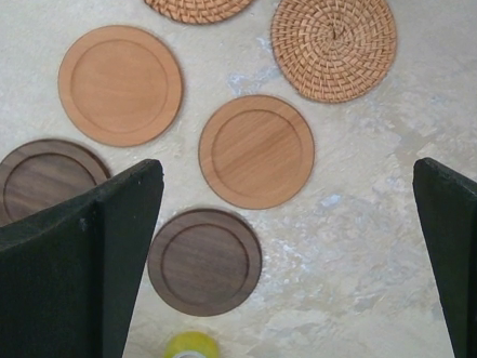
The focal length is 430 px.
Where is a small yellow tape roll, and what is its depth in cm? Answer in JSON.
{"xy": [195, 348], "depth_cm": 33.5}
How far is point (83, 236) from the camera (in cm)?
9.3
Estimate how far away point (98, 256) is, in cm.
10.1
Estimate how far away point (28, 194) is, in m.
0.319
